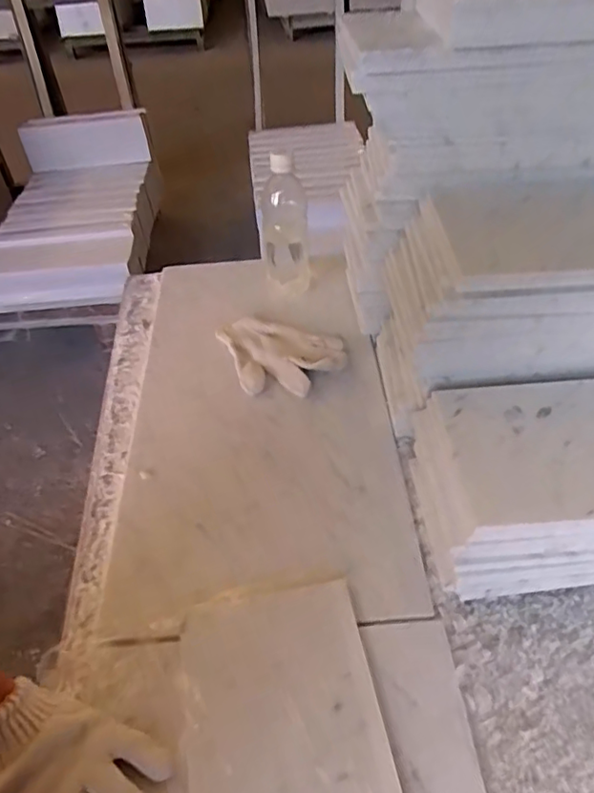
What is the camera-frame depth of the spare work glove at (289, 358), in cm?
76.1
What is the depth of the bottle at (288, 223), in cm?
79.8
